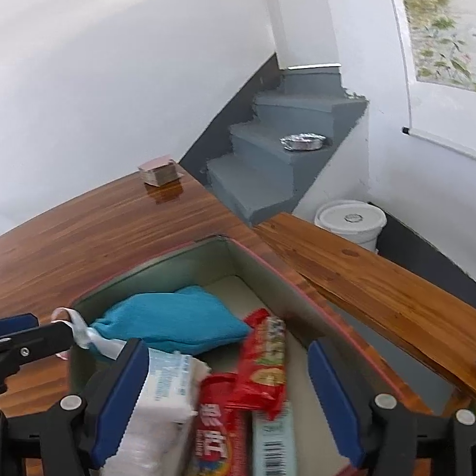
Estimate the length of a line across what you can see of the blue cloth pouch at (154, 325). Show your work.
Actual size ~ 11.2 cm
Endpoints: (100, 334), (235, 314)
Size in the image = sqrt((235 - 100)**2 + (334 - 314)**2) = 136 px
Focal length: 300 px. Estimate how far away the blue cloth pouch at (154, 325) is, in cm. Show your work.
Distance = focal length * actual size / size in the image = 300 * 11.2 / 136 = 24.7 cm
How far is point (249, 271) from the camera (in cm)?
28.7
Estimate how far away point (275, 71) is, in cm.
176.6
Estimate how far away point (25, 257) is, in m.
0.54
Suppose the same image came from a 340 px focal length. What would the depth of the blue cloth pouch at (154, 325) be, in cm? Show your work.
Distance = focal length * actual size / size in the image = 340 * 11.2 / 136 = 28.0 cm
